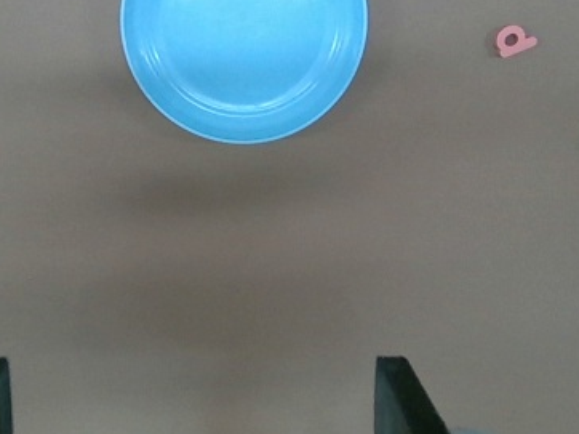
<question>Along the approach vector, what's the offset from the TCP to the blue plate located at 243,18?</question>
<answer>Approx. 0.360 metres.</answer>
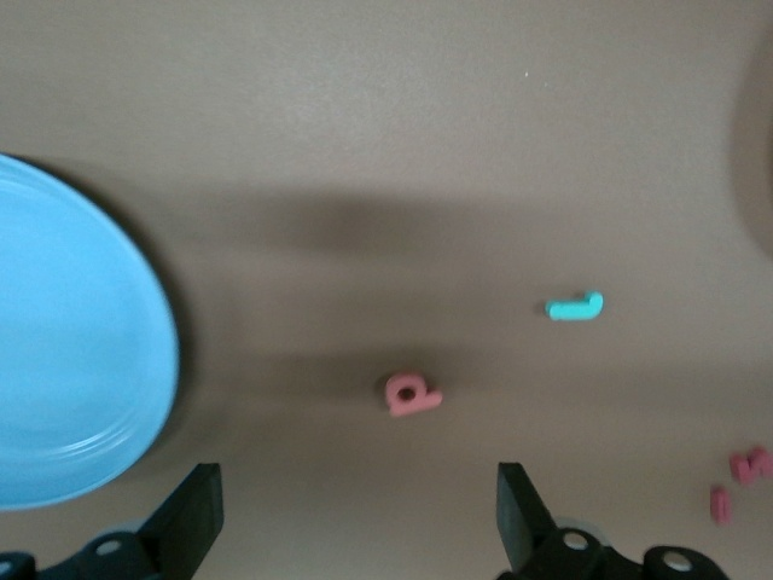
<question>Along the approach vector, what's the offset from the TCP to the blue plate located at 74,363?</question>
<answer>Approx. 0.096 metres.</answer>
